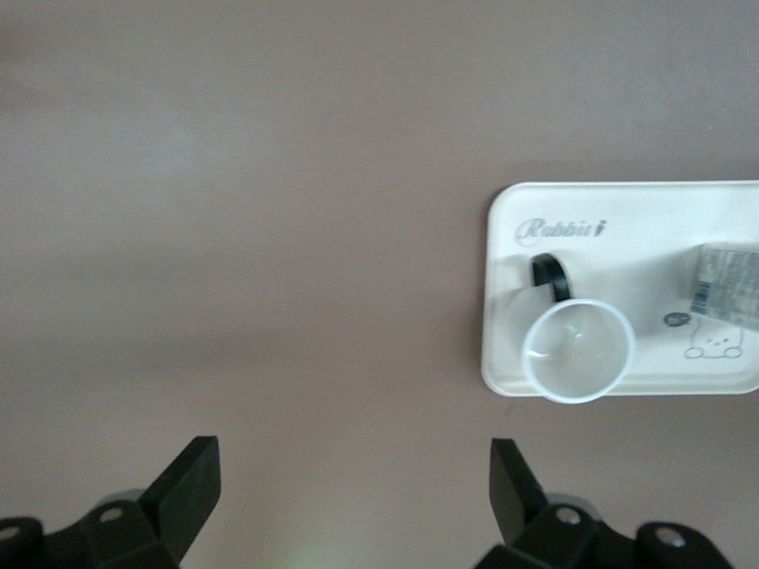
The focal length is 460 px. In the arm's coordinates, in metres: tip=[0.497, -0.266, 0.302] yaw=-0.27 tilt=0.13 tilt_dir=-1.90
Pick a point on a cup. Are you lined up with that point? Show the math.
Cup: at (575, 343)
Going straight down, the gripper lands at: (375, 285)
Gap right in the picture ≈ 0.204 m
Gap up in the picture ≈ -0.063 m
Picture right, in the arm's axes = (cos(yaw), sin(yaw)) = (cos(-0.27), sin(-0.27)) = (0.964, -0.267)
Picture up, in the arm's axes = (-sin(yaw), cos(yaw)) = (0.267, 0.964)
Move = gap right · picture right + gap up · picture up = 0.204 · (0.964, -0.267) + (-0.063) · (0.267, 0.964) = (0.180, -0.115) m
Target = tip + move = (0.497, -0.266) + (0.180, -0.115) = (0.677, -0.381) m
Length of the move = √(0.180² + (-0.115)²) = 0.214 m
Lined up (within 0.02 m)? 0.214 ≥ 0.02, so no
